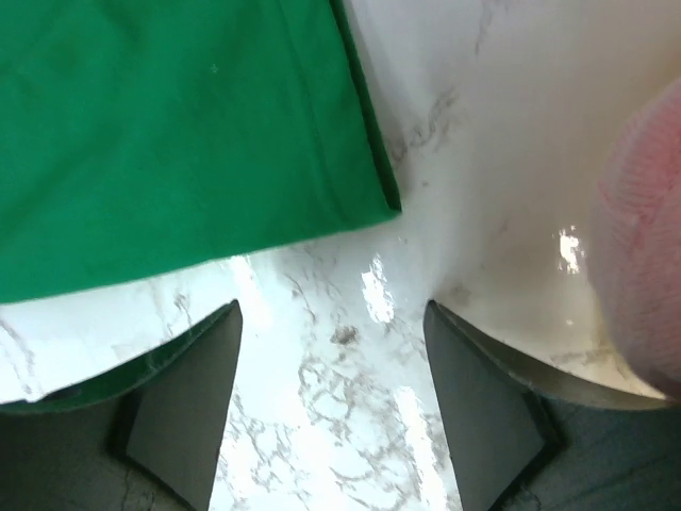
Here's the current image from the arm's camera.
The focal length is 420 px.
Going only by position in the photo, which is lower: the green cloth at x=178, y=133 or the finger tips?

the finger tips

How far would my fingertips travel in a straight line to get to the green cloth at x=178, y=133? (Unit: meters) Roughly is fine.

about 0.09 m

